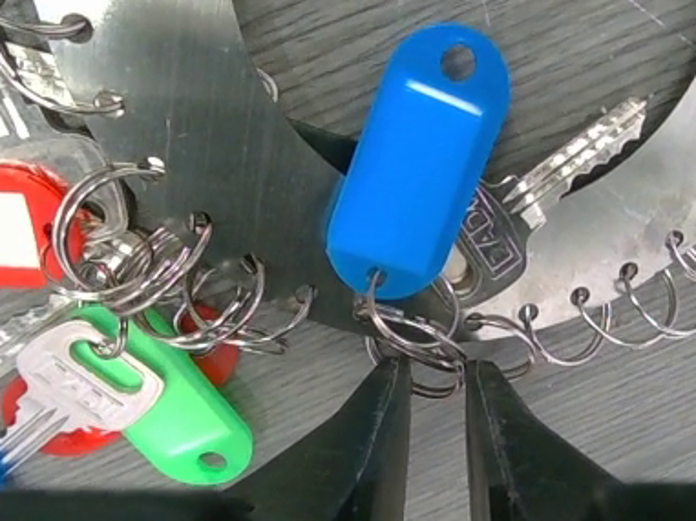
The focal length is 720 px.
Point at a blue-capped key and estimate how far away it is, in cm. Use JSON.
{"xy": [433, 121], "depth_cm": 11.7}
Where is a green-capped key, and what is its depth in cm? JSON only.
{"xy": [190, 434], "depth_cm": 14.9}
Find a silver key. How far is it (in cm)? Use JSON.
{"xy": [68, 397], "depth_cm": 14.0}
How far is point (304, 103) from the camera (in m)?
0.127
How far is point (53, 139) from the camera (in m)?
0.121
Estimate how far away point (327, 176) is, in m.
0.125
